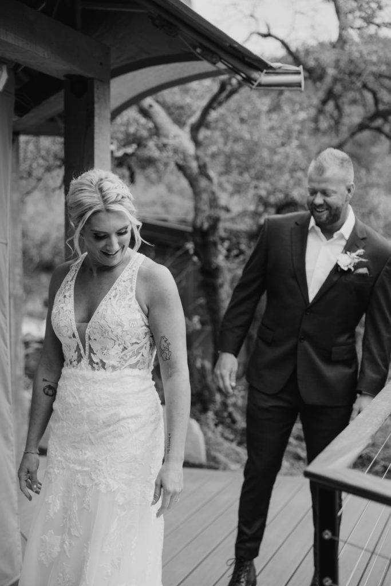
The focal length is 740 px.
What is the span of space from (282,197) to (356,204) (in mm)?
766

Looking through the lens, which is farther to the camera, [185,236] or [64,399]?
[185,236]

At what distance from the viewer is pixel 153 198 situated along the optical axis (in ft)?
38.9

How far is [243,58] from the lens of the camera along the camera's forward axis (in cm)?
333

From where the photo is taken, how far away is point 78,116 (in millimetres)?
3424

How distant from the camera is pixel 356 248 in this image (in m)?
3.09

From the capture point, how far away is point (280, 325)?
3.18m

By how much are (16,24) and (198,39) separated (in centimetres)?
77

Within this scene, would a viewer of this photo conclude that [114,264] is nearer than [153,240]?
Yes

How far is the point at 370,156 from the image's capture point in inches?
369

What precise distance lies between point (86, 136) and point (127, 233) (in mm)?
1218

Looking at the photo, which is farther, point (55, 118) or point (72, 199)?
point (55, 118)

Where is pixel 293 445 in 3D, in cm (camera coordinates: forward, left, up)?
(625, -83, -129)

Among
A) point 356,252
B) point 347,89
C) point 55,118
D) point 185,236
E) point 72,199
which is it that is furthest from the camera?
point 185,236

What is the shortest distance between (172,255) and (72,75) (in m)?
5.21

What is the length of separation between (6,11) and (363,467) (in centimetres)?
426

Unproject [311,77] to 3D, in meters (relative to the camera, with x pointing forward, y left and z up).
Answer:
(7.05, -1.11, 2.06)

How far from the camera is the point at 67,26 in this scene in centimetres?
314

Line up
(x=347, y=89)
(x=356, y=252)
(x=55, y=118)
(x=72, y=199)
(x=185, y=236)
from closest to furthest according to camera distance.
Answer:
(x=72, y=199) < (x=356, y=252) < (x=55, y=118) < (x=347, y=89) < (x=185, y=236)

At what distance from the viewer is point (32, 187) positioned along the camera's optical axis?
301 inches

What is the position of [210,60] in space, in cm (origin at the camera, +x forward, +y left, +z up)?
(335, -7, 106)

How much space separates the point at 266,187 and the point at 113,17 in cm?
372

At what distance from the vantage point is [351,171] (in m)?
3.04
